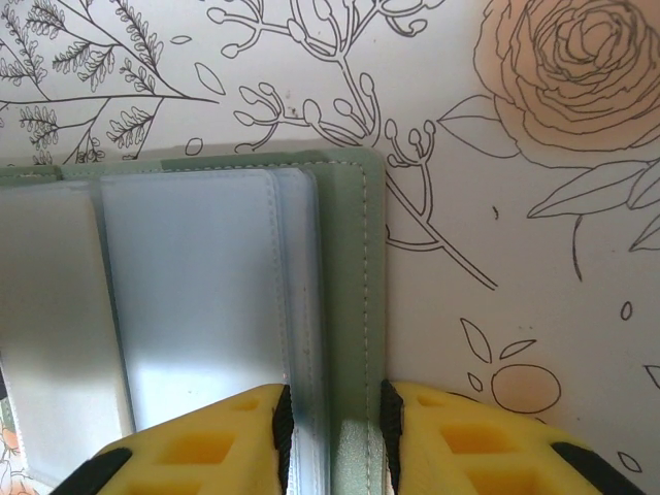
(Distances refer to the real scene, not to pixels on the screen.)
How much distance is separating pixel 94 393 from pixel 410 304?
10.6 centimetres

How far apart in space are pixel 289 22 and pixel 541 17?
1.98 inches

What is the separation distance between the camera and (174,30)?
10.0cm

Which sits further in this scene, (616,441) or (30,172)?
(30,172)

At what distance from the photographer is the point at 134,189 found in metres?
0.106

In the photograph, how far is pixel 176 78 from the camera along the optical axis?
0.336ft

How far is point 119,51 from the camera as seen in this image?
0.109 metres

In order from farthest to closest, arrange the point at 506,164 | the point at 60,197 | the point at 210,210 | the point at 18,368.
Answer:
the point at 18,368 > the point at 60,197 > the point at 210,210 > the point at 506,164

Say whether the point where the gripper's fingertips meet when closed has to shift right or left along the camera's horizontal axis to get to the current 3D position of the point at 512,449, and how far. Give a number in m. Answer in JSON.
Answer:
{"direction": "right", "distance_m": 0.027}

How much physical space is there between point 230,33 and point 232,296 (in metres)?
0.063

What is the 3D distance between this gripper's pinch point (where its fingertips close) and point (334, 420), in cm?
0.9

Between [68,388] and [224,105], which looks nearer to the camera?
[224,105]

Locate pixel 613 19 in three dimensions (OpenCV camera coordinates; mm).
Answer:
(46, -37, 65)

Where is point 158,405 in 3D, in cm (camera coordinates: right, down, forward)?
(-5.1, 4.6, 11.7)

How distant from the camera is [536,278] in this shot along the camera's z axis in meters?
0.076

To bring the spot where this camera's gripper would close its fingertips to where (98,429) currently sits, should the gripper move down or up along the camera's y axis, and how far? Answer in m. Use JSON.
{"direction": "down", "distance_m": 0.024}

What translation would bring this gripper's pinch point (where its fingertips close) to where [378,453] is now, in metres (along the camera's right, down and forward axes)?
(0.010, 0.014, 0.003)

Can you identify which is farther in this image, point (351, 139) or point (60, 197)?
point (60, 197)

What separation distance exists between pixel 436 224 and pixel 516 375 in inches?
1.36

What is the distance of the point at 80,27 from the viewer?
4.45 inches

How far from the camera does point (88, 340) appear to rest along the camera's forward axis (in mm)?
123

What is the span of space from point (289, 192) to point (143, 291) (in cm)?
5.4

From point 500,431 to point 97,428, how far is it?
12.6 centimetres

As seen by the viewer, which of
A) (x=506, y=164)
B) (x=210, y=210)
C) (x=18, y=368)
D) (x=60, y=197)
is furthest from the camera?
(x=18, y=368)

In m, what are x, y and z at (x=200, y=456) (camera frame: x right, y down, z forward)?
(-0.023, 0.037, 0.070)

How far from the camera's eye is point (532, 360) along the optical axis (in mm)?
79

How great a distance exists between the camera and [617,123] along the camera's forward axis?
67 millimetres
